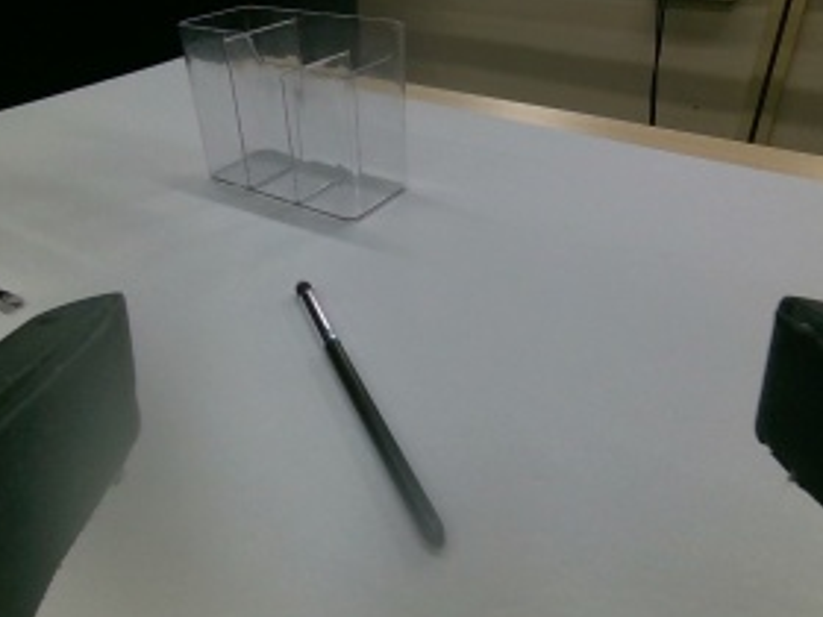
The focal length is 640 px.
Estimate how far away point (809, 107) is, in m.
1.302
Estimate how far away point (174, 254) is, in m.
0.347
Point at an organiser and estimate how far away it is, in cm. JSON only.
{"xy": [295, 71], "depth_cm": 33.6}
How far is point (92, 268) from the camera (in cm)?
33.7
